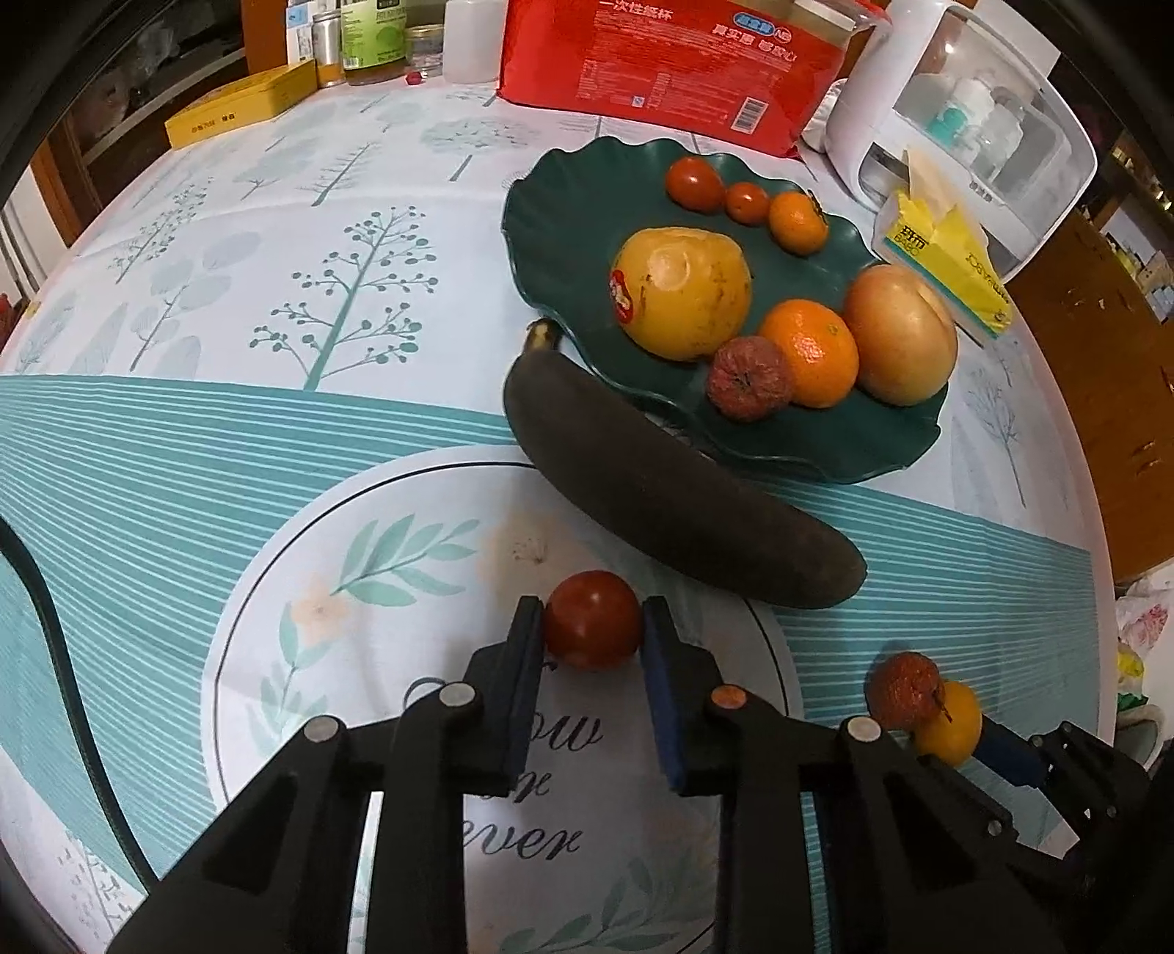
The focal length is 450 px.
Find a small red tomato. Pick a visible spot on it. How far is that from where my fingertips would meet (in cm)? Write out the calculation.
Where the fingertips would meet: at (583, 615), depth ≈ 13.1 cm
Small red tomato: at (591, 621), depth ≈ 11.0 cm
Ahead = object depth − fingertip depth = 11.0 − 13.1 = -2.1 cm
Right of the fingertips ≈ 0.2 cm
Down from the fingertips ≈ -0.4 cm
Total distance = √(ahead² + right² + down²) = √((-2.1)² + 0.2² + (-0.4)²) = 2.1 cm
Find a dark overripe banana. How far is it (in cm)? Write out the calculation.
Location: (675, 500)
Opposite edges: (631, 545), (699, 451)
Apparent span = √((699 − 631)² + (545 − 451)²) = 116 px
Physical span ≈ 3.4 cm
Depth = focal length × physical span ÷ apparent span = 450 × 3.4 ÷ 116 = 13.2 cm
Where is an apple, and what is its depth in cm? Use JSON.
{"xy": [900, 335], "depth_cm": 14.5}
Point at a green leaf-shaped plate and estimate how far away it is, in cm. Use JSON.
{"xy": [558, 213], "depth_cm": 18.3}
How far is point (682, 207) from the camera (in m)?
0.224
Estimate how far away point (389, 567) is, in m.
0.129
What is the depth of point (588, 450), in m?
0.127
